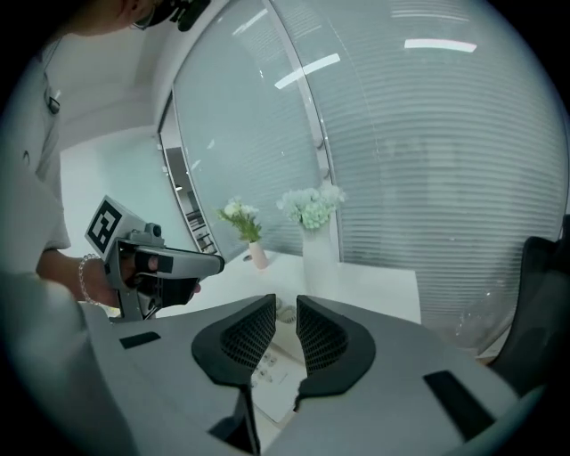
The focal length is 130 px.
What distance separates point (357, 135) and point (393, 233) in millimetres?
329

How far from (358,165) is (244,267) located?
0.622 m

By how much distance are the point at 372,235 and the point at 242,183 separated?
2.066 feet

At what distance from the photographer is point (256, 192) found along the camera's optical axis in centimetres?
63.4

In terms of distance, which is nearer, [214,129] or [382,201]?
[382,201]

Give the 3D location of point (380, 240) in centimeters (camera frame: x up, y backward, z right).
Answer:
(-4.5, -40.4, 32.6)

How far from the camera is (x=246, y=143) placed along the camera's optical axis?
1.801 ft

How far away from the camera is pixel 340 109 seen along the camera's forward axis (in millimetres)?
319

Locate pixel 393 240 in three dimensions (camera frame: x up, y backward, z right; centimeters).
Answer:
(-4.7, -38.0, 36.1)

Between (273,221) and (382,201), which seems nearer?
(382,201)

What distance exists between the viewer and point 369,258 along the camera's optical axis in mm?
447

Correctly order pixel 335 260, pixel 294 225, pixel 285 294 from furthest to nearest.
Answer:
pixel 294 225, pixel 285 294, pixel 335 260

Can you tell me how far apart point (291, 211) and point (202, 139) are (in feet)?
2.938

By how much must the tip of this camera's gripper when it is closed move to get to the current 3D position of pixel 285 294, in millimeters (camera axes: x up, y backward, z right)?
(-155, -282, 7)

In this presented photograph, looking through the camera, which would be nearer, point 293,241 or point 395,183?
point 395,183

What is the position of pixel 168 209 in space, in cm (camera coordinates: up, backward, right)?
(23.7, -151.6, -162.0)

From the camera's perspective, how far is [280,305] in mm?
351

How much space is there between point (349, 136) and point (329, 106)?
4.70 inches

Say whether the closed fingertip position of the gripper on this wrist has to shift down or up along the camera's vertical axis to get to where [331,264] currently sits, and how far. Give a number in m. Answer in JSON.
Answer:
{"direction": "down", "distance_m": 0.036}

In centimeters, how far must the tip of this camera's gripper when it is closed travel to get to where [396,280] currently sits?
37.5

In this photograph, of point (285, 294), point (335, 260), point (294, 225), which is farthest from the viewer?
point (294, 225)

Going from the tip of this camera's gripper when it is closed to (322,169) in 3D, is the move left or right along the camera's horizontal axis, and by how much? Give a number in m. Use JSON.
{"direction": "right", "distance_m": 0.127}

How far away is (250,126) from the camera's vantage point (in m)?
0.497

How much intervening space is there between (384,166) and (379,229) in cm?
19.9

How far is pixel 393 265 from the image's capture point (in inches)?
15.79

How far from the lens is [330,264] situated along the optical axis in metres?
0.306

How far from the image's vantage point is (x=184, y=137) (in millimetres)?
814
